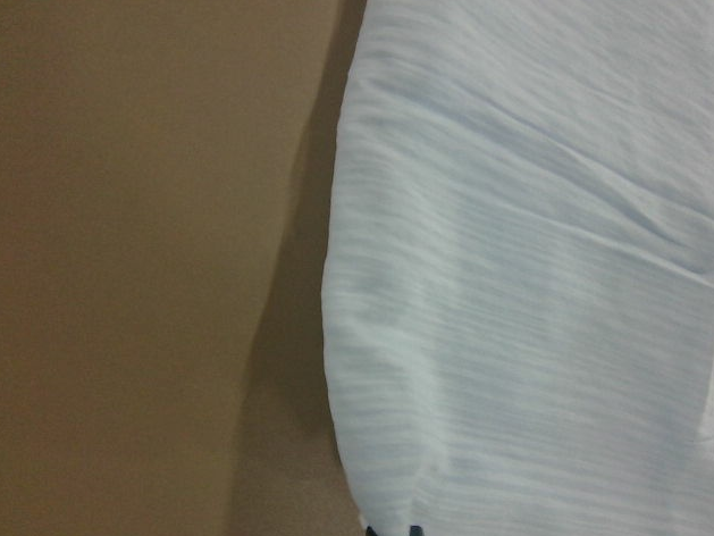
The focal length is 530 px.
**How far is point <353, 467> to point <81, 234>? [inches] Format: JSON**
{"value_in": 4.2}

**Could you check which is nearer to the camera, point <544, 458> or point <218, 516>? Format: JSON**
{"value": "point <218, 516>"}

**From this vantage point, how far off is point <81, 234>? [inches] Format: JSON**
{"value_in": 6.2}

**How far is point <275, 160> located from point <544, 458>? [inches] Format: JSON**
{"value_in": 5.7}

**Point <353, 467> is how far from the camera? [inches] Format: JSON**
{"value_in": 6.0}

**depth from camera for point <275, 160>
[inches] Format: JSON**
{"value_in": 6.8}

